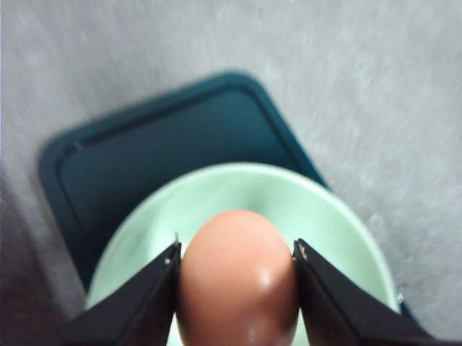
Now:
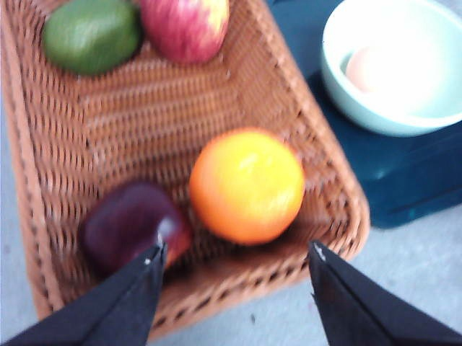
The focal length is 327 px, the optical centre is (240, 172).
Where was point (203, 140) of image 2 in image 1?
out of view
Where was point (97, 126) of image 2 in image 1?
out of view
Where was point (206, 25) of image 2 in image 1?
out of view
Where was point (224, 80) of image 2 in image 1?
out of view
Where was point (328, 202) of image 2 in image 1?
out of view
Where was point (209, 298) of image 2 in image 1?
out of view
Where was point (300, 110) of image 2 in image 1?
out of view
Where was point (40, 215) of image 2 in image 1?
out of view
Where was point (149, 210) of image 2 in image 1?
out of view
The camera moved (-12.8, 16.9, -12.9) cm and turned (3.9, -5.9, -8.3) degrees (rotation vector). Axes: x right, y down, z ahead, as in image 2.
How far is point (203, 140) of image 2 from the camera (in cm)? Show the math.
In image 1: out of view, so can't triangulate
Estimated depth ≈ 27.3 cm
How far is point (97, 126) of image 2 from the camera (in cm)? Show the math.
In image 1: out of view, so can't triangulate
Estimated depth ≈ 26.6 cm
